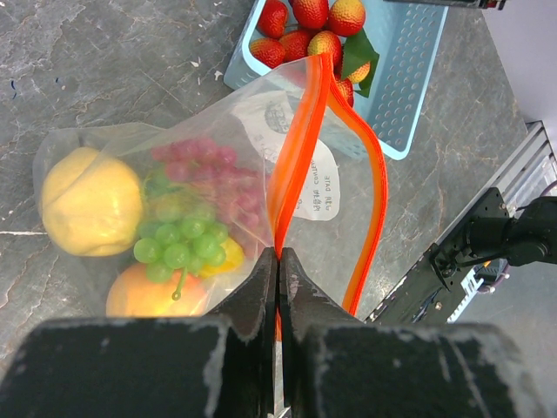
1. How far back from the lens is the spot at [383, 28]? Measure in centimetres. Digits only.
46.7
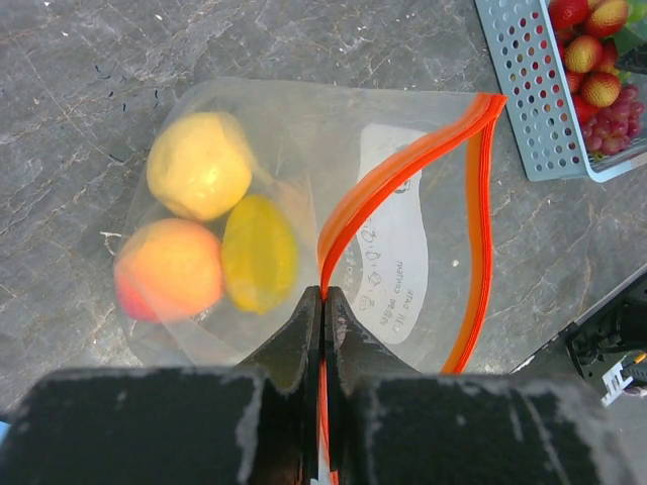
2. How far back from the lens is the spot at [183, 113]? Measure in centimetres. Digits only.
33.4
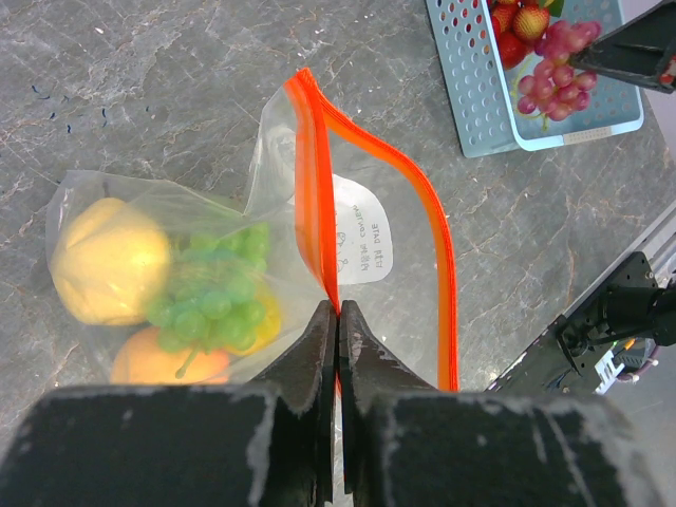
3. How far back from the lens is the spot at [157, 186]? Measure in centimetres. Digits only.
33.0
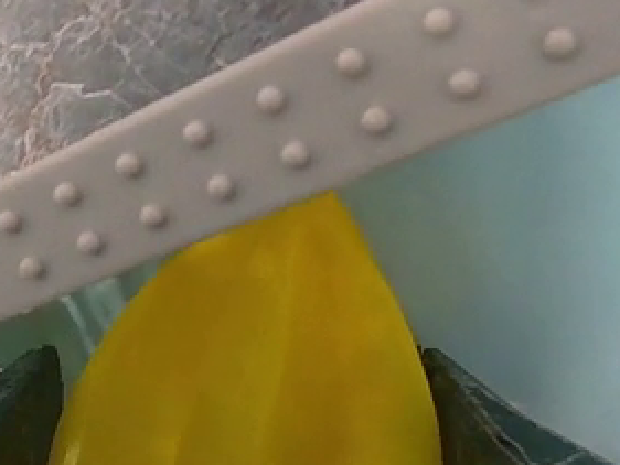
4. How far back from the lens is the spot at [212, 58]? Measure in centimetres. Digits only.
15.0
